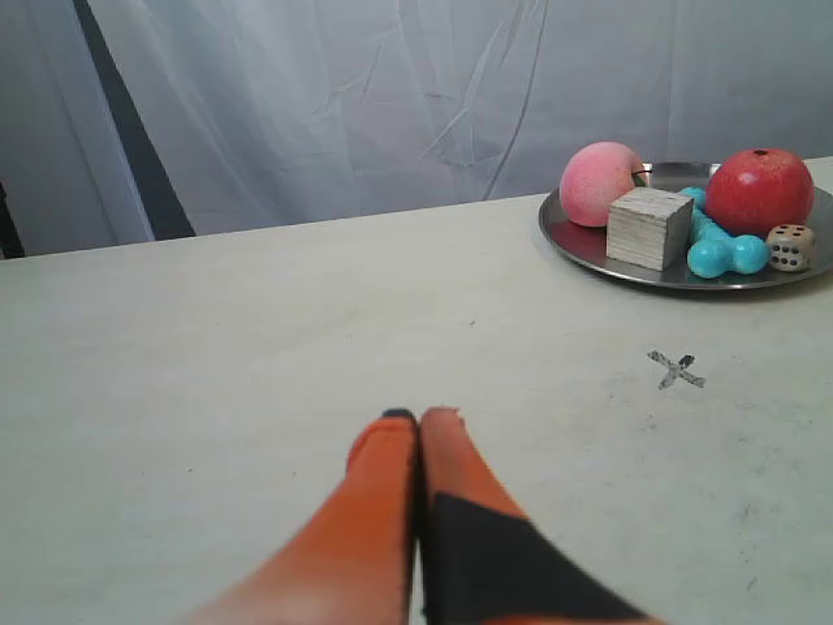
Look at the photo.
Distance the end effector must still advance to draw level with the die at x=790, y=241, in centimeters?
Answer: 34.7 centimeters.
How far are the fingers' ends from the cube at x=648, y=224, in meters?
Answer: Roughly 0.423 meters.
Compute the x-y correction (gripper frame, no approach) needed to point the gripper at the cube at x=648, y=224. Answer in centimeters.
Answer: 17.9 centimeters to the right, then 5.9 centimeters down.
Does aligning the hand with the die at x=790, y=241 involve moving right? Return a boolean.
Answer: true
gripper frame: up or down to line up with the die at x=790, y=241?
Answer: Down.
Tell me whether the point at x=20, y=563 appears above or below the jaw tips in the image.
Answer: Below.
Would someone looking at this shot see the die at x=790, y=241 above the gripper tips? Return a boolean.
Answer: True.
